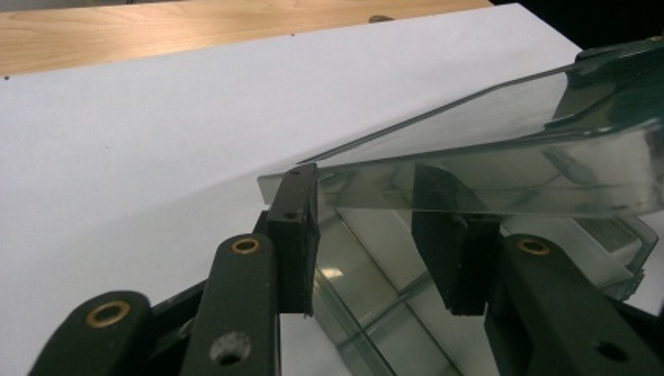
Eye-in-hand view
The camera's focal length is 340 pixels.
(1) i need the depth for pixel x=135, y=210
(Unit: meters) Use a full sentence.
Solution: Looking through the camera, pixel x=135, y=210 is about 0.175 meters away.
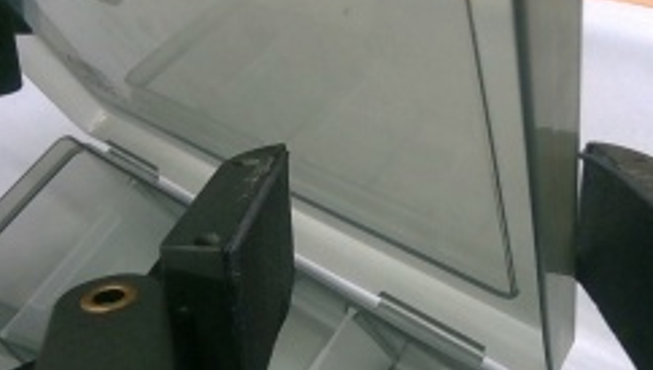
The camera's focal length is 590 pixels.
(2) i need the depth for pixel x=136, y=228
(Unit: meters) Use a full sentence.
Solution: Looking through the camera, pixel x=136, y=228 is about 0.211 meters away.
